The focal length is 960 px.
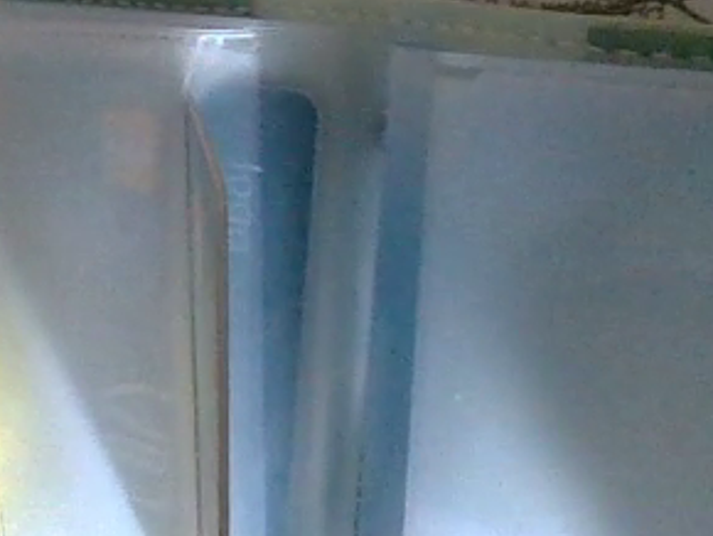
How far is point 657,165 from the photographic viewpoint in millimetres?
90

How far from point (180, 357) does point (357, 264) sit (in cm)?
3.1

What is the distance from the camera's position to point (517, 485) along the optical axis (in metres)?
0.104

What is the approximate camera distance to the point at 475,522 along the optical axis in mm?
107

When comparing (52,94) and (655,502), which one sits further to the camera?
(52,94)

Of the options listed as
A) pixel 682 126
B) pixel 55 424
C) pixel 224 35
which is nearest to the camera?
pixel 682 126

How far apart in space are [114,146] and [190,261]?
0.059 feet

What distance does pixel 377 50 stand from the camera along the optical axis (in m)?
0.105

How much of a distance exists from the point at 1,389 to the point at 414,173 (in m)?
0.080

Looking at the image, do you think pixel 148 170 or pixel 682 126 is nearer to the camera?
pixel 682 126

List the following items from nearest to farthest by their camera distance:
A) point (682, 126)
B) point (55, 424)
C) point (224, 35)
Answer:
point (682, 126) < point (224, 35) < point (55, 424)

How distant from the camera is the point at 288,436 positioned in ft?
0.398

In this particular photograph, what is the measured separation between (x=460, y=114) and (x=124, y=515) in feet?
0.268

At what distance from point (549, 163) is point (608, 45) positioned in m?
0.016

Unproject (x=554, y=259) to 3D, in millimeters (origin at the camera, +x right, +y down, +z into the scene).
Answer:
(19, -1, 96)

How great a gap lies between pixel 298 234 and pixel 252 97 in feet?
0.056

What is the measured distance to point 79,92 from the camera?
0.393ft

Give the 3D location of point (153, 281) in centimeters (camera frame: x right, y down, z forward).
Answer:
(-2.6, 0.2, 12.3)

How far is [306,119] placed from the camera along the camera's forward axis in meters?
0.110

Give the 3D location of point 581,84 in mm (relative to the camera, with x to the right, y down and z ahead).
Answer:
(20, -17, 91)

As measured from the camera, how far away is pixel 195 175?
116mm

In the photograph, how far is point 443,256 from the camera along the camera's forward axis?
0.100m

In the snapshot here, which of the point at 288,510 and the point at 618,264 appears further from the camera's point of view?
the point at 288,510
